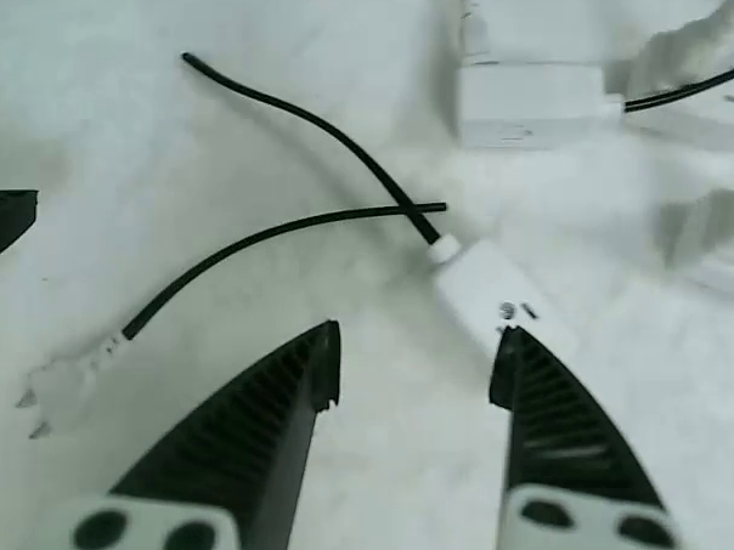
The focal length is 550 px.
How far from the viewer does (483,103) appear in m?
0.19

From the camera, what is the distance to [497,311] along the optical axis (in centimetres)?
19.0

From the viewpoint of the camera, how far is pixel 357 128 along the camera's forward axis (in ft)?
0.71

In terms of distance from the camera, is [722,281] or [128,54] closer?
[722,281]

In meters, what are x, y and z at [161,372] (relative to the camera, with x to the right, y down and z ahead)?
(-0.075, 0.036, 0.204)

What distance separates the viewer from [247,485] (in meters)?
0.09

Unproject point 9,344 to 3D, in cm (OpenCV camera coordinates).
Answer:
(-13.3, 2.6, 20.7)

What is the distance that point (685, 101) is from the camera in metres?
0.19

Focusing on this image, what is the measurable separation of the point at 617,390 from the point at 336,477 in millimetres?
105

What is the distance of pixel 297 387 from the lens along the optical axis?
11.0 centimetres

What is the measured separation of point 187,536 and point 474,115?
0.16 metres

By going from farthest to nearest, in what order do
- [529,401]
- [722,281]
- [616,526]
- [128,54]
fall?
[128,54] → [722,281] → [529,401] → [616,526]

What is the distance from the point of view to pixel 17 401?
0.667 feet

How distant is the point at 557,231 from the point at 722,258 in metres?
0.05

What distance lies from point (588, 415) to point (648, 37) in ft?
0.61

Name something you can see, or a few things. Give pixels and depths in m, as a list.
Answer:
- white block plug (525, 100): 0.185 m
- small two-prong plug (54, 384): 0.204 m

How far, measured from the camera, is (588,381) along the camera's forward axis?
0.20 m
